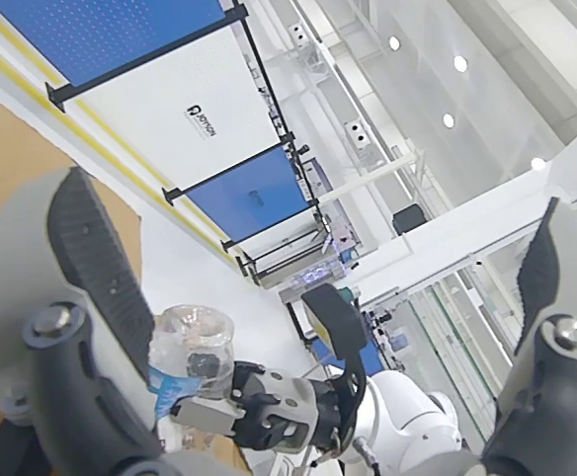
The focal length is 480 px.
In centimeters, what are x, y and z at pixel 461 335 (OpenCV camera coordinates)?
(244.5, 137.2, 669.6)

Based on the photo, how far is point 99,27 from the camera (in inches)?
89.90

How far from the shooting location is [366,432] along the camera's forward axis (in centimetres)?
44.8

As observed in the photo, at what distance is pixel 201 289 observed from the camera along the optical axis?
12.227 feet

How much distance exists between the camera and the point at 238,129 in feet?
11.01

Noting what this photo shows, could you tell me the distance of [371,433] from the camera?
0.45 metres

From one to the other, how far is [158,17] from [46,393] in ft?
8.65

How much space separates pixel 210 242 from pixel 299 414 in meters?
4.09

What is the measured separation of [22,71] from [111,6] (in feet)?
1.83

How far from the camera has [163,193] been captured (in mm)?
3702

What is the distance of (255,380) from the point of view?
16.65 inches

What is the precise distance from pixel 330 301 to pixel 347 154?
6.64 meters

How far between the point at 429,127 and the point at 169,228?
469.9 cm

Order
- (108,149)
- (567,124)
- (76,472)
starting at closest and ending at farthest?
(76,472)
(108,149)
(567,124)

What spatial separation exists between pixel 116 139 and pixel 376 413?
9.717ft

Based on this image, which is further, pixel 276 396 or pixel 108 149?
pixel 108 149

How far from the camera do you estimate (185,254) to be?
148.42 inches

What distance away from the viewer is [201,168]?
361.5cm

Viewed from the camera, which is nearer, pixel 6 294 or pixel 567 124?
pixel 6 294

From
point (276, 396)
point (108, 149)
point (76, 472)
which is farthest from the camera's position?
point (108, 149)

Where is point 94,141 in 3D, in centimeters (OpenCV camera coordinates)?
(-119.2, -59.1, 290.7)

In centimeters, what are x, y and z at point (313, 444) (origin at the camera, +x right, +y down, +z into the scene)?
(2.2, 18.0, 43.2)
